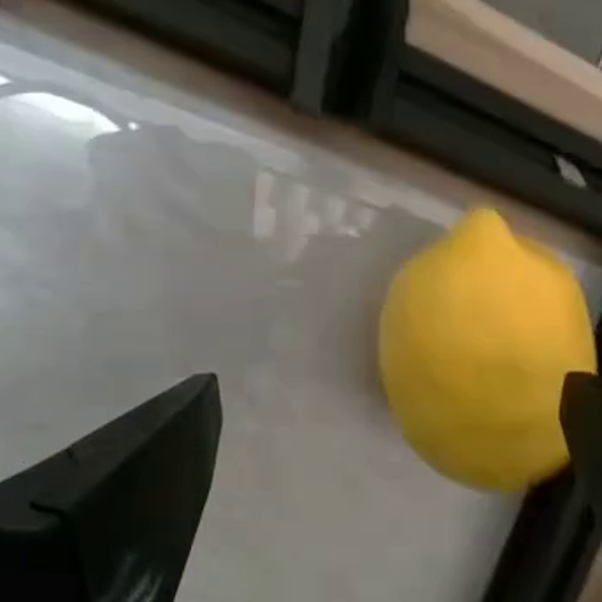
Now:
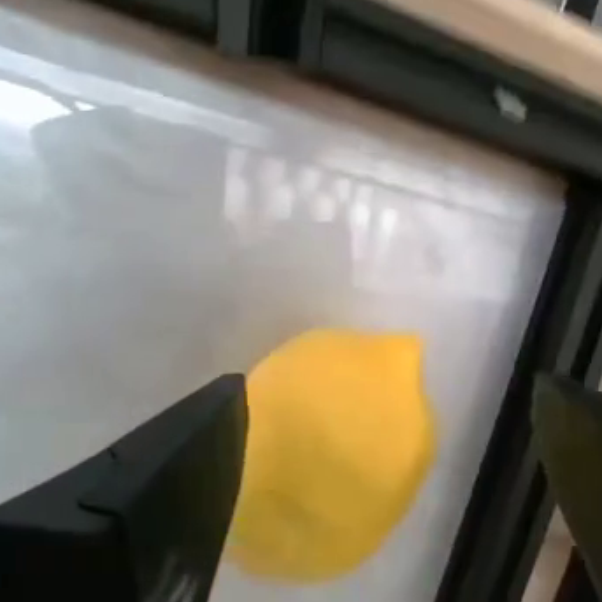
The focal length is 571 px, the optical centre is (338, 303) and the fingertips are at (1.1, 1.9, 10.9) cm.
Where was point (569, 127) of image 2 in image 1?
out of view
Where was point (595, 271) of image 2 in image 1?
out of view
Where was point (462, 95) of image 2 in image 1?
[523, 159]
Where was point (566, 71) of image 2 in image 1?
out of view
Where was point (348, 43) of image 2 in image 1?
[414, 102]
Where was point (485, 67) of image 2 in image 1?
[549, 136]
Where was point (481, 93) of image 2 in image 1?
[542, 159]
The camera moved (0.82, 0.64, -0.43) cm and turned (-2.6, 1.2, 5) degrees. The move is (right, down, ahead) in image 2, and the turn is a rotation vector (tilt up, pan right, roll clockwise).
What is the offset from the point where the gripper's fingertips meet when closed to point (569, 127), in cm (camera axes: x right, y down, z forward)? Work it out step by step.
In image 1: out of view, so can't triangulate
Depth ≈ 16.2 cm
Right of the camera = (x - centre x) · depth / focal length = (569 - 338) · 16.2 / 571 = 6.6 cm
Down from the camera = (y - centre y) · depth / focal length = (127 - 303) · 16.2 / 571 = -5.0 cm
From the fingertips = (right, down, depth) - fingertips = (6.6, -5.0, 16.2) - (1.1, 1.9, 10.9) = (5.5, -6.9, 5.3) cm
Would the fingertips close on that exact spot? no
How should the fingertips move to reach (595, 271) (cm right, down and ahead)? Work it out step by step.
In image 1: out of view, so can't triangulate
Depth ≈ 17.5 cm
Right of the camera = (x - centre x) · depth / focal length = (595 - 338) · 17.5 / 571 = 7.9 cm
Down from the camera = (y - centre y) · depth / focal length = (271 - 303) · 17.5 / 571 = -1.0 cm
From the fingertips = (right, down, depth) - fingertips = (7.9, -1.0, 17.5) - (1.1, 1.9, 10.9) = (6.8, -2.9, 6.6) cm
Would the fingertips close on that exact spot? no
